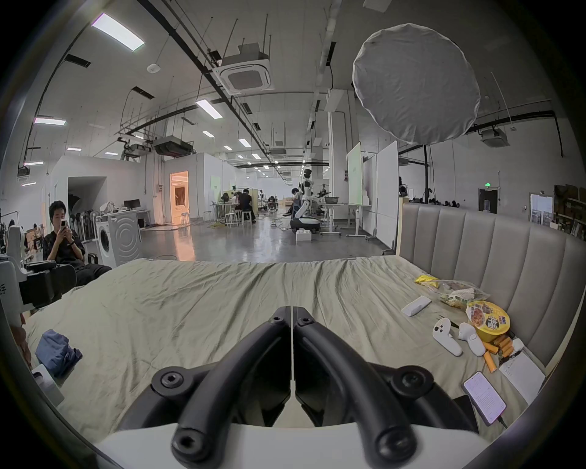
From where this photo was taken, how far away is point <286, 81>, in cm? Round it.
422
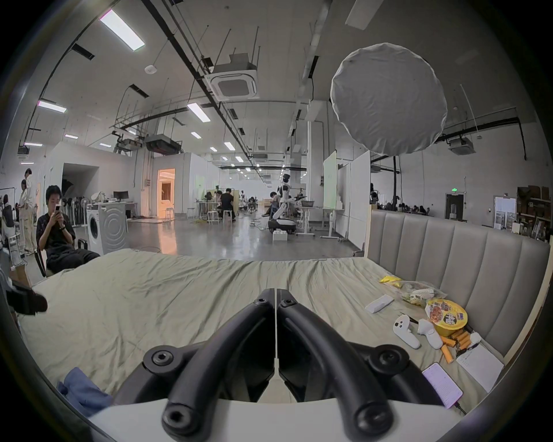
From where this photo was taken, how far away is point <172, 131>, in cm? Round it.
557
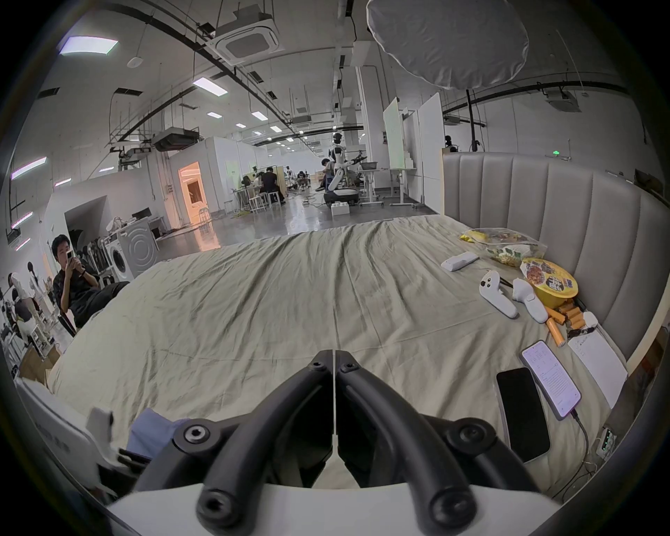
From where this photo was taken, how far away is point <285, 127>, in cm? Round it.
601
